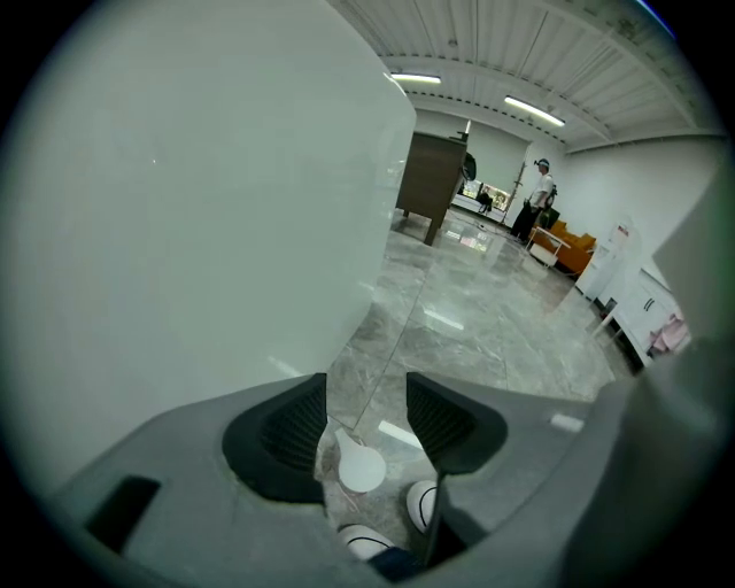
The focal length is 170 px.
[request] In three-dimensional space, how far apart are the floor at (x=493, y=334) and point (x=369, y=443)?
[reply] 0.638 m
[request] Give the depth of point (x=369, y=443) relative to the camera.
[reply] 0.303 m
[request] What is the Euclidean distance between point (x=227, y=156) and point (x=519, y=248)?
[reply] 3.499 m
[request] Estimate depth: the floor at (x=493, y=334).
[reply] 0.633 m
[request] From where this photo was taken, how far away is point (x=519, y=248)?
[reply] 2.327 m
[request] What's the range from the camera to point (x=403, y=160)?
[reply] 0.319 m
